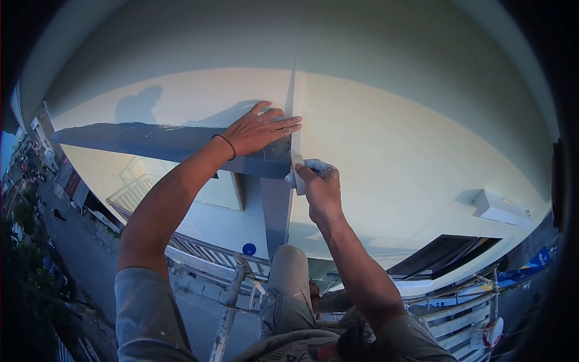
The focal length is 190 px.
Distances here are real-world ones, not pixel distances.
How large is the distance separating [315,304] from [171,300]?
908 millimetres

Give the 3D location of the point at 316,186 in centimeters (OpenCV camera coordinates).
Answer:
(5.3, 0.1, 30.0)

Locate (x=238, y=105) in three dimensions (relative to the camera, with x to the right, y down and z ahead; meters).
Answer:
(-0.121, -0.218, 0.457)

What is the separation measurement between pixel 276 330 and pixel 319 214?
1.347 ft

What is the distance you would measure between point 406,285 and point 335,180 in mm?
2586

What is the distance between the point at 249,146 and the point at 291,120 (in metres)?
0.122

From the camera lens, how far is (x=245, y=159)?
450 mm

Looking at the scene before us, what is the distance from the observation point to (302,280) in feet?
1.698

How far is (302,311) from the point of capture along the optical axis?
47.3 centimetres

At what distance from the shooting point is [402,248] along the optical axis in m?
0.918

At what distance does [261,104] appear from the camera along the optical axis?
15.64 inches

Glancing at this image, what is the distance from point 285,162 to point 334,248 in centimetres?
21.9

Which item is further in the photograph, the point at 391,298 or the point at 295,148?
the point at 295,148

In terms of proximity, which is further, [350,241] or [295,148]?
[295,148]

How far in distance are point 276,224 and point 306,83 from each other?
0.593 metres

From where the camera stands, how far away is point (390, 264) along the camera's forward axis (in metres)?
1.162

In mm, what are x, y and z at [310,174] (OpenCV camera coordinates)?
(46, -20, 316)

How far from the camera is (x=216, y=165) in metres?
0.339

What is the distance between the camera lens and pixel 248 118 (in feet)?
1.266

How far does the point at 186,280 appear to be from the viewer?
6.376 m
